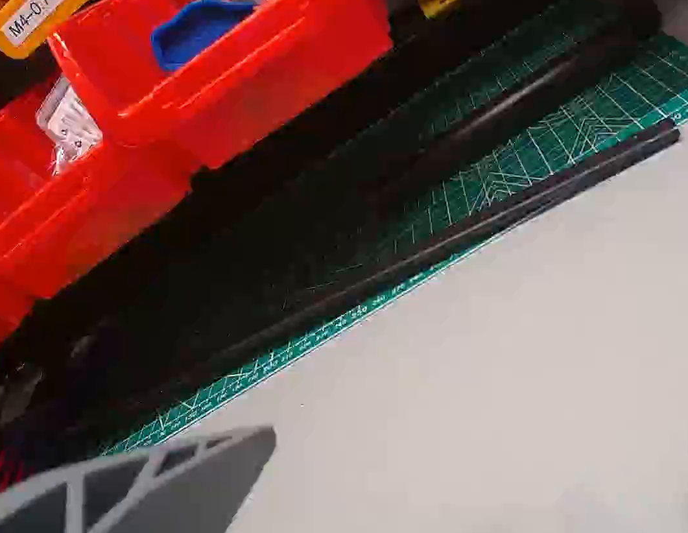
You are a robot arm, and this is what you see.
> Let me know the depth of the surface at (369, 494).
7.4 inches from the camera.
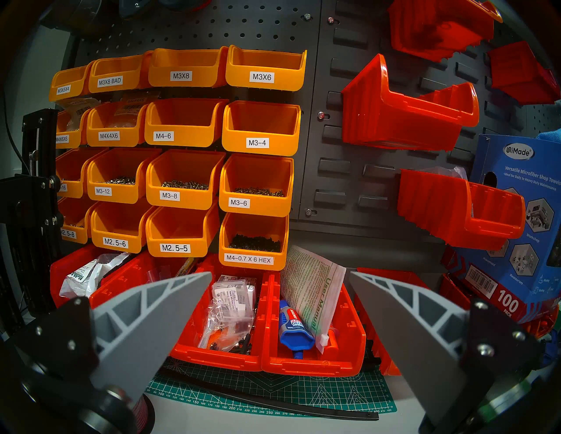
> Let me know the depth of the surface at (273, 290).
10.3 inches from the camera.
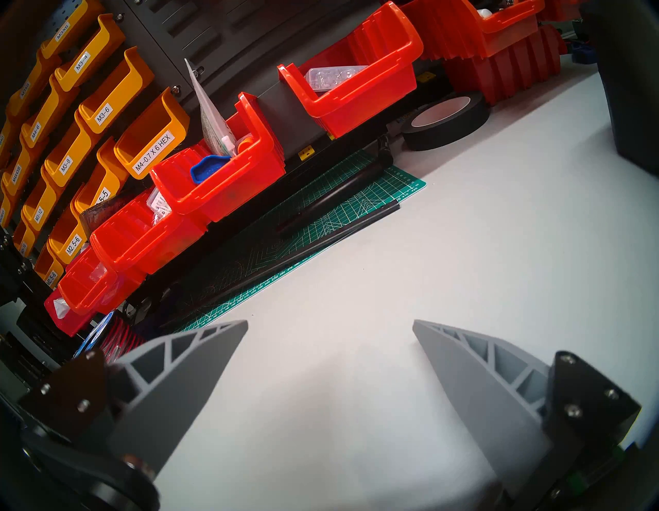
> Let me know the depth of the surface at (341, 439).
4.5 inches from the camera.
